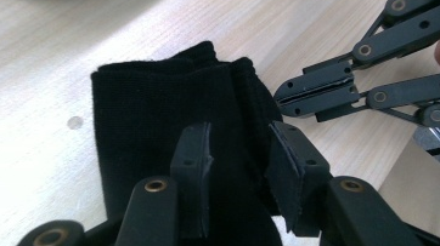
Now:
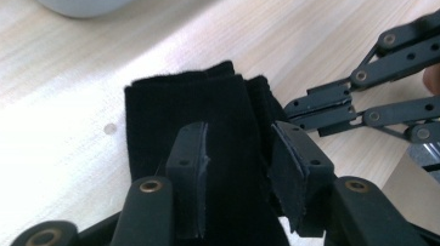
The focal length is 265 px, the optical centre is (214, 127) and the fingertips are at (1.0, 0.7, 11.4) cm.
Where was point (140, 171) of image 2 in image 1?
[115, 169]
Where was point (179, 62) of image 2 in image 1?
[153, 44]
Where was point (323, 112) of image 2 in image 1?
[321, 93]
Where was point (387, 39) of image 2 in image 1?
[395, 5]
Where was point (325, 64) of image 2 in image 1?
[321, 42]
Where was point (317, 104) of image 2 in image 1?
[315, 85]
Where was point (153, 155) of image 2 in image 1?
[133, 152]
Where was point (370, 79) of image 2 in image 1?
[375, 54]
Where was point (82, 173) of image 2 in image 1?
[45, 173]
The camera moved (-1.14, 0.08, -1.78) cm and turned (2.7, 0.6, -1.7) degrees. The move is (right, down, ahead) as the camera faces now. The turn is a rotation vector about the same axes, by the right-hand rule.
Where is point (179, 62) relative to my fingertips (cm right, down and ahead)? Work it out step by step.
Match in image 1: (153, 44)
Lens distortion: small
With the camera's turn undone = (153, 44) rotated by (-2.7, -0.6, 1.7) degrees = (153, 56)
Shift in x = 153 − 179 = -26 px
Pixels from centre = 153 − 214 = -61 px
Depth = (focal length × move right − pixels from centre × move ahead) / shift = (265 × (-1.14) − (-61) × (-1.78)) / (-26) = (-302.1 − 108.58) / (-26) = -410.68 / (-26) = 15.8 cm
Right of the camera = (x − centre x) × depth / focal length = (179 − 214) × 15.8 / 265 = -2.1 cm
Down from the camera = (y − centre y) × depth / focal length = (62 − 127) × 15.8 / 265 = -3.9 cm
From the fingertips = (right, down, depth) − fingertips = (-2.1, -3.9, 15.8) − (1.0, 0.7, 11.4) = (-3.1, -4.6, 4.4) cm
Between the fingers? no
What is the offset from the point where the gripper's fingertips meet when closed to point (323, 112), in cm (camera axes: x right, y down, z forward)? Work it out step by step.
Match in image 1: (321, 93)
Lens distortion: small
With the camera's turn undone = (321, 93) rotated by (-2.7, -0.6, 1.7) degrees = (318, 109)
Shift in x = 318 − 323 = -5 px, too small to triangulate
Depth by eye ≈ 14.6 cm
Right of the camera = (x − centre x) × depth / focal length = (323 − 214) × 14.6 / 265 = 6.0 cm
Down from the camera = (y − centre y) × depth / focal length = (112 − 127) × 14.6 / 265 = -0.8 cm
From the fingertips = (right, down, depth) − fingertips = (6.0, -0.8, 14.6) − (1.0, 0.7, 11.4) = (5.0, -1.5, 3.2) cm
Between the fingers? no
